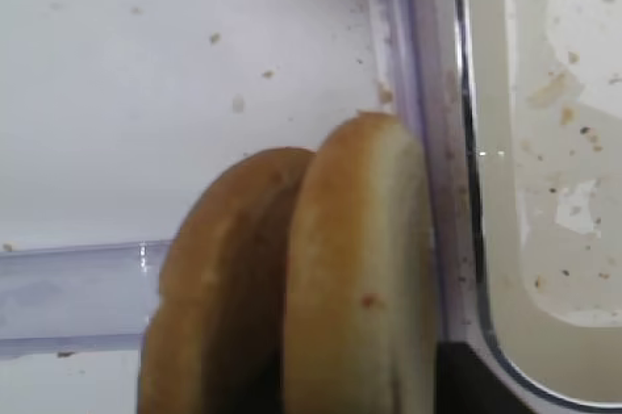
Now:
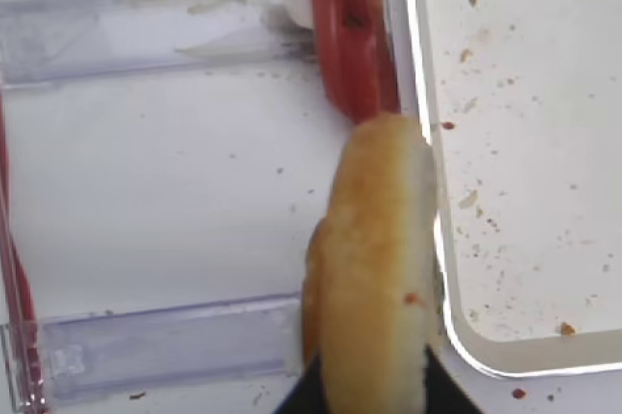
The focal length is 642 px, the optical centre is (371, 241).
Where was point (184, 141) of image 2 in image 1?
out of view
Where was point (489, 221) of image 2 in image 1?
[585, 132]
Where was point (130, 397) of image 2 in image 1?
[58, 355]
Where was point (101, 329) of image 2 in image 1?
[1, 270]
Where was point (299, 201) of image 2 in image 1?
[252, 92]
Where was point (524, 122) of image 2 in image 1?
out of view
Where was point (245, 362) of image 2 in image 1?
hidden
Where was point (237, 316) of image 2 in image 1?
hidden
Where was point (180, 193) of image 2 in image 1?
[66, 77]
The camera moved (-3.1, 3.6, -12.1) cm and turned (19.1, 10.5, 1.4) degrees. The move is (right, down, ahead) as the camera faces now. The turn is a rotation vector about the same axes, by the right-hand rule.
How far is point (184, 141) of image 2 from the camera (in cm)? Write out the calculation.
Same point in image 1: out of view, so can't triangulate
Depth by eye ≈ 28.2 cm
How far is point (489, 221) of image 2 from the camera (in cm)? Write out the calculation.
Same point in image 1: (585, 132)
Lens distortion: small
With the camera's turn undone = (585, 132) rotated by (-19.1, -10.5, -1.4) degrees = (459, 345)
Shift in y = 345 - 221 = 124 px
Pixels from centre = 345 - 241 = 104 px
Depth = (focal length · move down - pixels from centre · move ahead) / shift = (642 · 3.6 - 104 · (-12.1)) / 124 = (2311.2 - (-1258.4)) / 124 = 3569.6 / 124 = 28.8 cm
